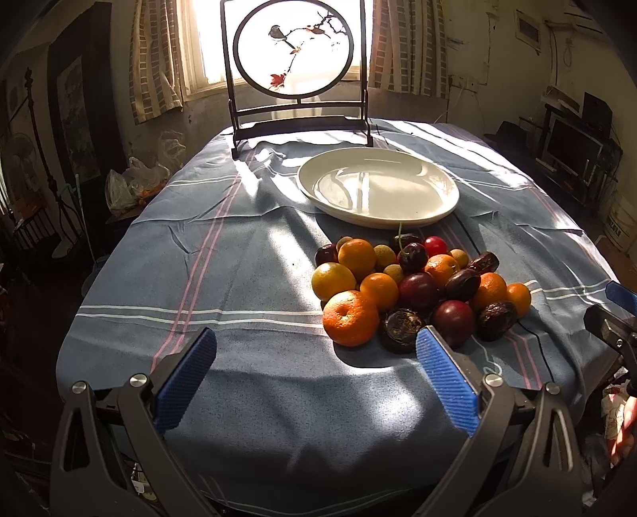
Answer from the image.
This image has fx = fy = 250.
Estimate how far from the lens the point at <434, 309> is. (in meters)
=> 0.19
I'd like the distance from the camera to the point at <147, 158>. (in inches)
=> 44
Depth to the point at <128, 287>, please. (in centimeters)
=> 25
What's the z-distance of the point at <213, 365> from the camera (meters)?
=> 0.18
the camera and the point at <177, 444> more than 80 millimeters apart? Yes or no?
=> yes
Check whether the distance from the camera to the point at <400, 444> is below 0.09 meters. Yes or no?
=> no
